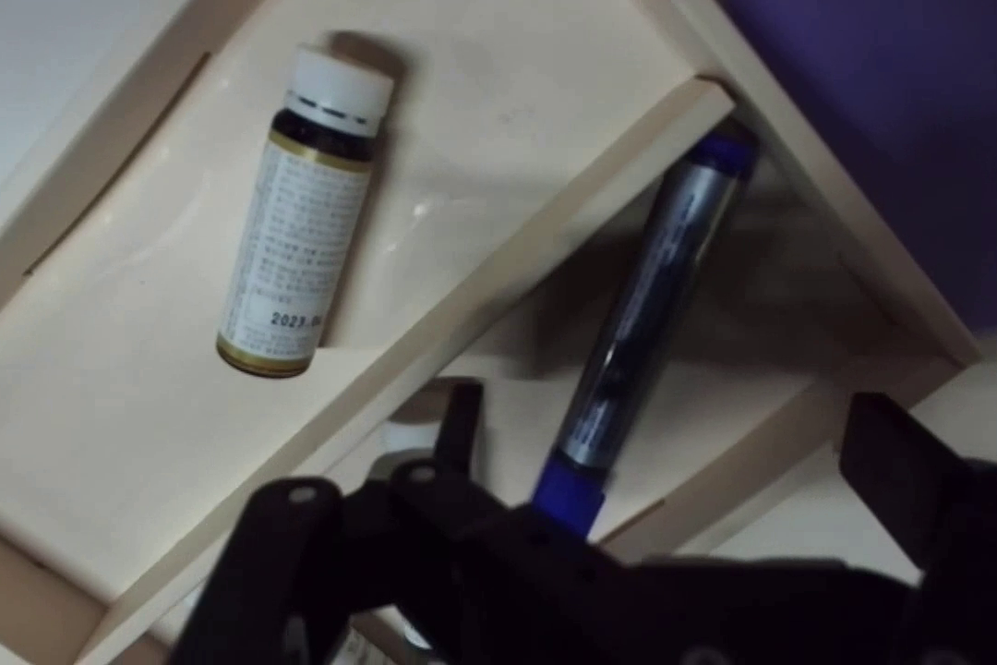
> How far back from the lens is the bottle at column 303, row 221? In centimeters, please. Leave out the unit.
15.4
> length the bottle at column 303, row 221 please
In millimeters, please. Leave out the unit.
77
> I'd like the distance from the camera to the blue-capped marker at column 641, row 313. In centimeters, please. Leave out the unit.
17.0
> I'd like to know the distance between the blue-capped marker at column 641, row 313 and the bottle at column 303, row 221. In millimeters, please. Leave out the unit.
83
